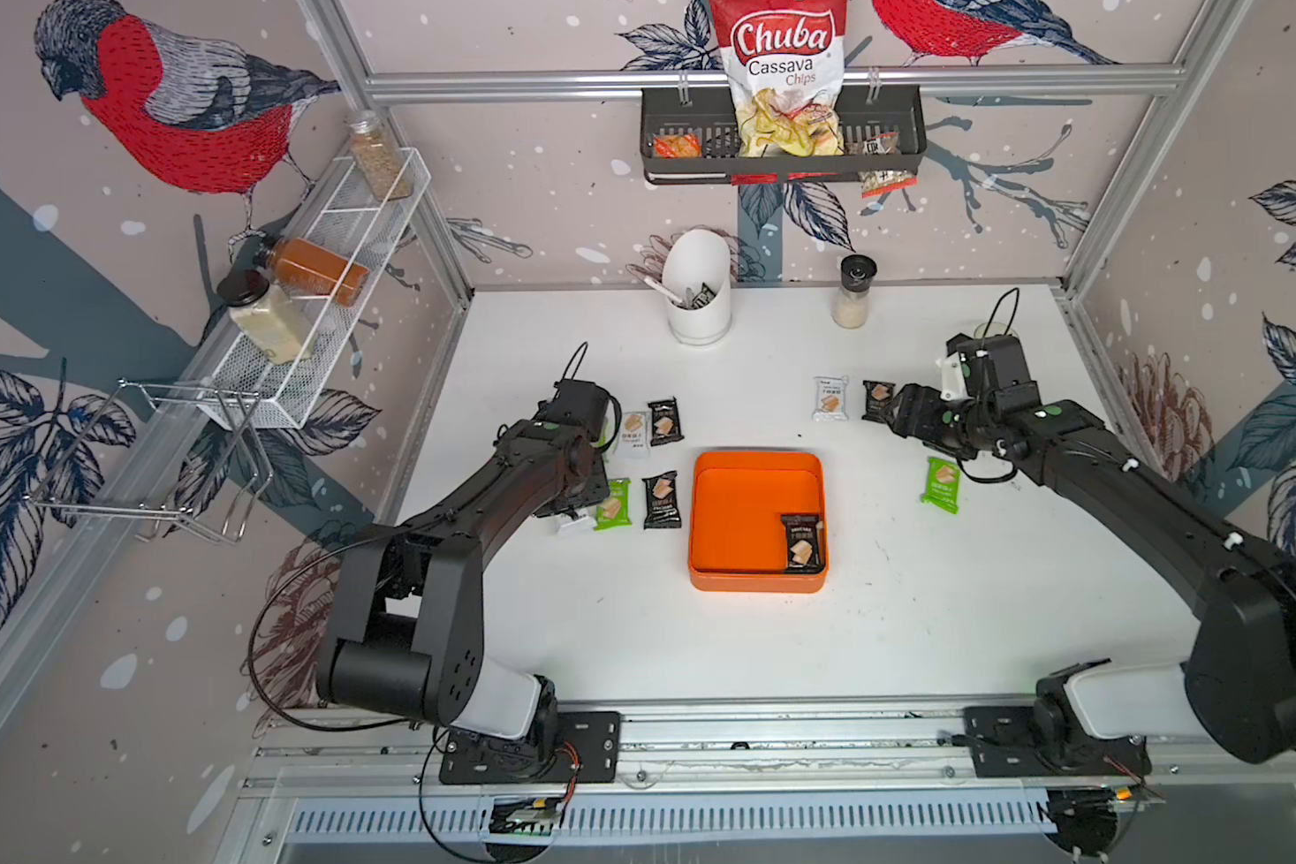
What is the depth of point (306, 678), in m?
0.832
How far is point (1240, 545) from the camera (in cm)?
46.2
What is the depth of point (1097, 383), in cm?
110.3
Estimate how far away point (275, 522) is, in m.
0.791
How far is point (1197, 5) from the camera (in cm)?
88.8
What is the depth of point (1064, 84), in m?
0.938
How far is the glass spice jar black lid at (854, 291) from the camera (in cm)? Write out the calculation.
Edge pixels: (847, 328), (860, 254)
Real span ≈ 13.6 cm
Span in pixels = √((860 - 847)² + (328 - 254)²) = 75 px
Focal length ≈ 640 px
Depth = focal length · real span / span in pixels = 640 · 13.6 / 75 = 116.1 cm
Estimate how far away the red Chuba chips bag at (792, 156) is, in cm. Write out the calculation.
Edge pixels: (739, 156), (844, 156)
Real span ≈ 14.6 cm
Span in pixels = 844 - 739 = 105 px
Depth = focal length · real span / span in pixels = 640 · 14.6 / 105 = 89.0 cm
